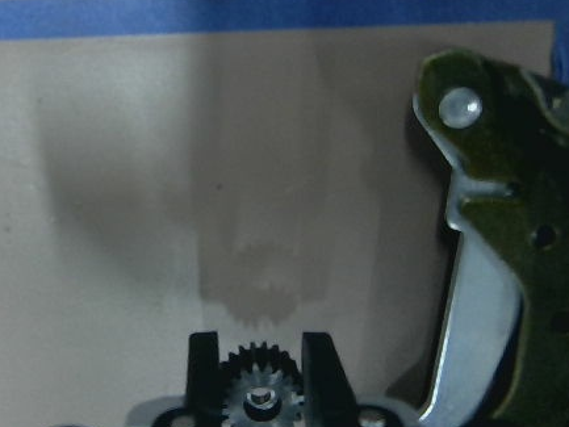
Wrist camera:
### the depth at the gear?
Options: 24.5 cm | 15.5 cm
15.5 cm

### the move, not forward, that aims the claw at the gear?
0.1 cm right, 0.6 cm down

